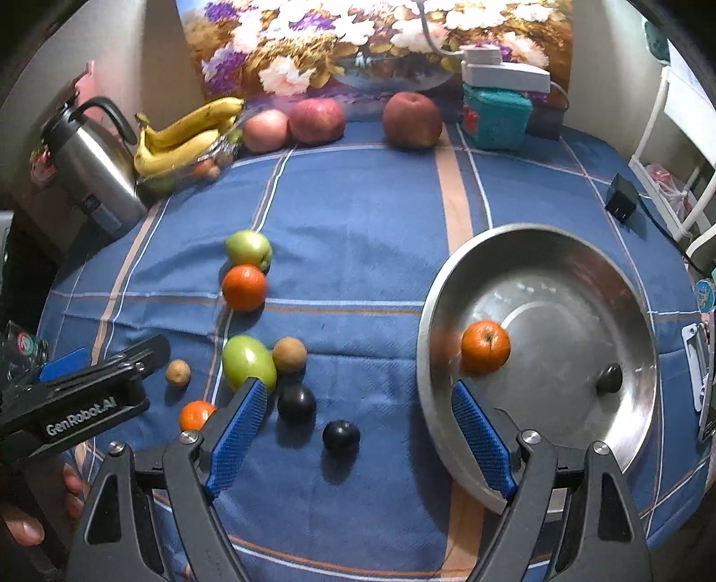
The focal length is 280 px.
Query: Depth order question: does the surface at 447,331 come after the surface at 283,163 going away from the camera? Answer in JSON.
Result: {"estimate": false}
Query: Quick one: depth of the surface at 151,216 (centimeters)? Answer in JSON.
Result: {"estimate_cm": 33.1}
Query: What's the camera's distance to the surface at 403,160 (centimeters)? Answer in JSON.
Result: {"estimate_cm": 28.7}
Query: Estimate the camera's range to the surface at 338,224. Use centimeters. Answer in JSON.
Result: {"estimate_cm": 25.4}
